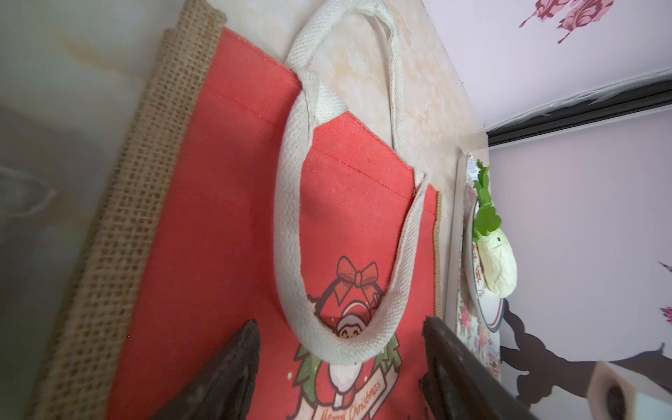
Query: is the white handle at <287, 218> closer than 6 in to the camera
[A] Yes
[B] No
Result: A
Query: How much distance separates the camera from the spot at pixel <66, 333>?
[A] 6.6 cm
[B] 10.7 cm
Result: A
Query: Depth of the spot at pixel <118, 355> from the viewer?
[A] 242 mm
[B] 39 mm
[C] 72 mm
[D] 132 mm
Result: C
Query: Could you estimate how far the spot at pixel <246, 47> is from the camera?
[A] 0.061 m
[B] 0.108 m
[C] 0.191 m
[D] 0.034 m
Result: B
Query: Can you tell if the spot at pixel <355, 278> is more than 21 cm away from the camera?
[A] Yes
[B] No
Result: B
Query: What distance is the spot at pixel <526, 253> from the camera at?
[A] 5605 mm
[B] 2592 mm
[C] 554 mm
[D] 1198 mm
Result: C
